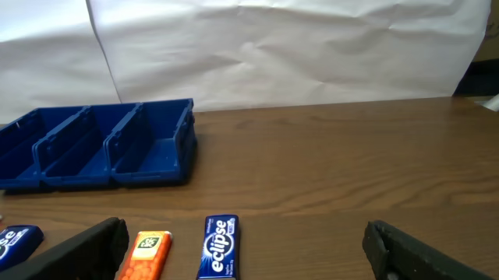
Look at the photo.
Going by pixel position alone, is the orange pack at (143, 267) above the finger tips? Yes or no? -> No
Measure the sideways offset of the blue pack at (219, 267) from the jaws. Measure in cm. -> 2.9 cm left
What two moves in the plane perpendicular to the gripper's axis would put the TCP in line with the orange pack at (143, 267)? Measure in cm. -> 10.6 cm left, then 15.5 cm down
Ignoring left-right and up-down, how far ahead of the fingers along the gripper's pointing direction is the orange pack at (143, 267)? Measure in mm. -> 88 mm
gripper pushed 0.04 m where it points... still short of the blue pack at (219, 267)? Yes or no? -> Yes
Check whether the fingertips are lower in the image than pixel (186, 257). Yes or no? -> No
